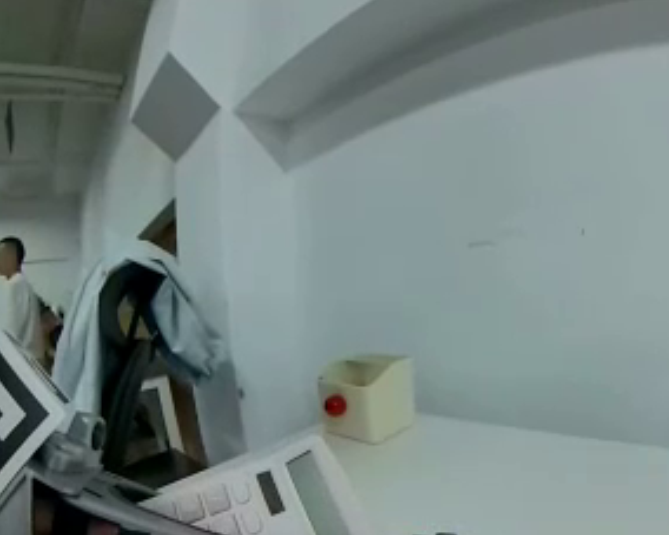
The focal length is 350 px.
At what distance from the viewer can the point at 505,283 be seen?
21.50 inches

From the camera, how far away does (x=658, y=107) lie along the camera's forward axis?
37.3 centimetres

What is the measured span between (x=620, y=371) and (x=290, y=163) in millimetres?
953

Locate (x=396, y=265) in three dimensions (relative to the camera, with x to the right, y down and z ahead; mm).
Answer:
(126, -7, 735)

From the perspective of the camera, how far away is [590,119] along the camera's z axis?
45.1 centimetres

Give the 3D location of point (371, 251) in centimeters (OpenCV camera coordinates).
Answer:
(7.8, -3.7, 79.5)

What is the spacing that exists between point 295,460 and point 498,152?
57.2cm

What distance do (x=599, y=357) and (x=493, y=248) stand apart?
0.251 m

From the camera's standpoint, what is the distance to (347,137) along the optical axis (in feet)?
2.862

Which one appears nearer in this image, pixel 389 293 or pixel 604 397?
pixel 604 397

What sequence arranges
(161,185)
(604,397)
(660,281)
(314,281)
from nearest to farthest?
(660,281) → (604,397) → (314,281) → (161,185)

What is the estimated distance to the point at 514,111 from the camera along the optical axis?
0.551 metres

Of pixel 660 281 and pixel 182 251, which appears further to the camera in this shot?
pixel 182 251

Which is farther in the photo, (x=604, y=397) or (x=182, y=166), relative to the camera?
(x=182, y=166)

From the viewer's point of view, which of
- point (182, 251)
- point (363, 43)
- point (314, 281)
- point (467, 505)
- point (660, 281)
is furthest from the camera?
point (182, 251)

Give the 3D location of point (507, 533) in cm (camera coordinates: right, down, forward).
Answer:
(13.3, 21.6, 21.2)

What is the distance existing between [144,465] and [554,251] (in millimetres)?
1494

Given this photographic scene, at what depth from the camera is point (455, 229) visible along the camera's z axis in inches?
24.77

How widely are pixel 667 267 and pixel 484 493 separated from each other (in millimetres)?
394

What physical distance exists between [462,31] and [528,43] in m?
0.148

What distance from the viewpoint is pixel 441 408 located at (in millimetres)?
629

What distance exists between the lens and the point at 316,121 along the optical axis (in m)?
0.970

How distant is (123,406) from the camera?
19.13 inches
